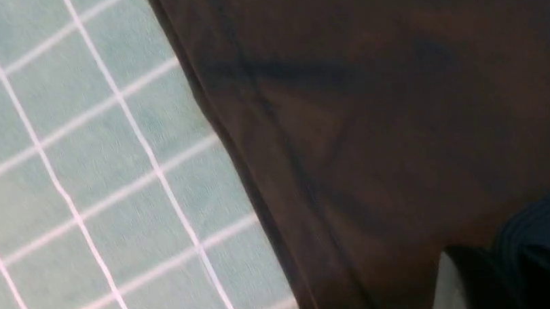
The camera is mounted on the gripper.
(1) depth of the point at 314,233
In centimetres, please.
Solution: Approx. 26.4 cm
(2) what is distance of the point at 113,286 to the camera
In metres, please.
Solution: Approx. 0.290 m
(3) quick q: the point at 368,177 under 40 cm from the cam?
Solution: Yep
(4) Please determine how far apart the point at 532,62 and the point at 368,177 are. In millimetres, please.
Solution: Approx. 76 mm
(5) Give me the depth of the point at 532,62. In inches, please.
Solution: Approx. 9.2 in
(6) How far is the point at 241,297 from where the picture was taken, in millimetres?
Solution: Approx. 277 mm
